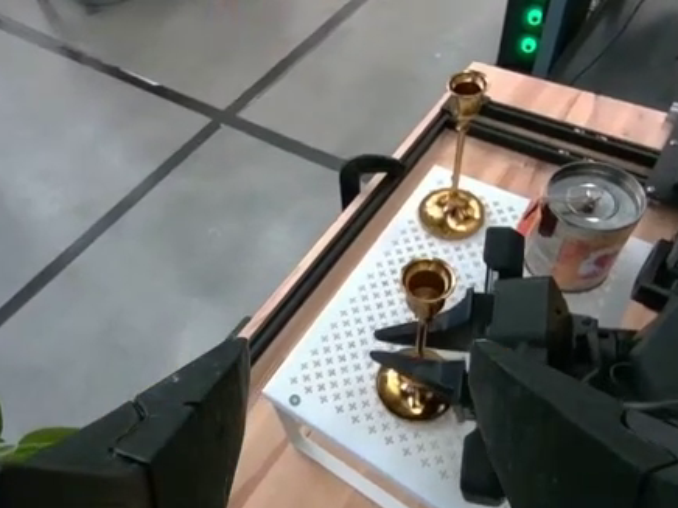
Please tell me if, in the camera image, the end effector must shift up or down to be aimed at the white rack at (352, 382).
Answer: Down
